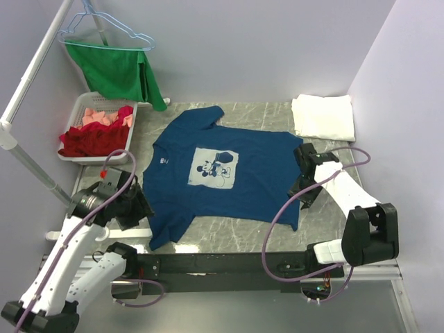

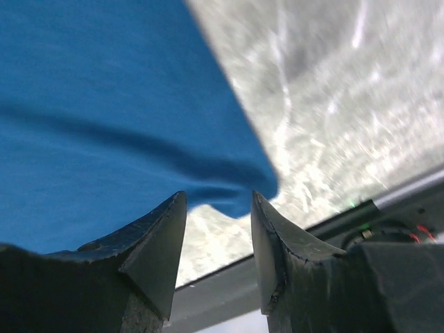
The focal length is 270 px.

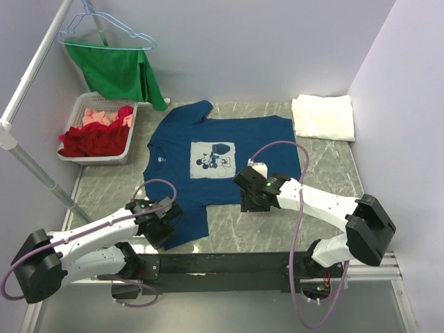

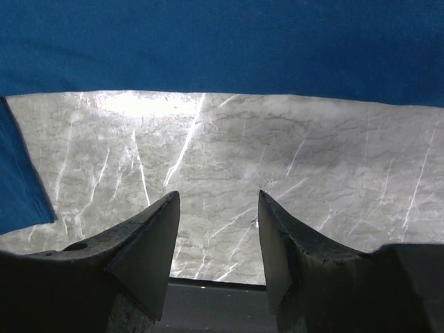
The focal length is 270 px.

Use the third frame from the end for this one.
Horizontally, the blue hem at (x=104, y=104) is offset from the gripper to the left.
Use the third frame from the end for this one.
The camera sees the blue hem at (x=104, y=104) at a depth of 17.8 cm.
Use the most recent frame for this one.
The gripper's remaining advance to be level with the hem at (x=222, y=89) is 7.1 cm.
